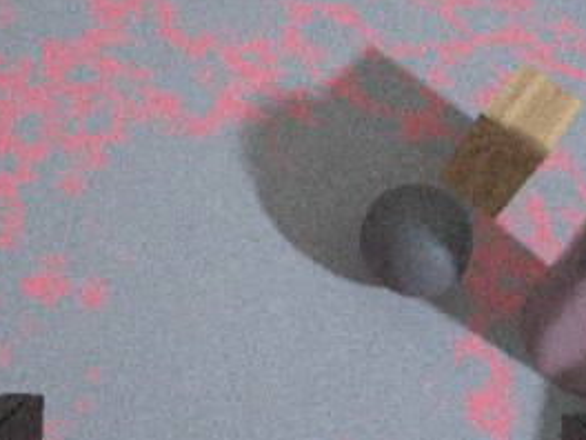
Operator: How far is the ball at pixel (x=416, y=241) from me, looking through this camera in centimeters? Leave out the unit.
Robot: 26.2
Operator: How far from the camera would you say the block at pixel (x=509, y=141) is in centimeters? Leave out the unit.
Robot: 29.4
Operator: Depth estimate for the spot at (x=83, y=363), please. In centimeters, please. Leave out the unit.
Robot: 25.1
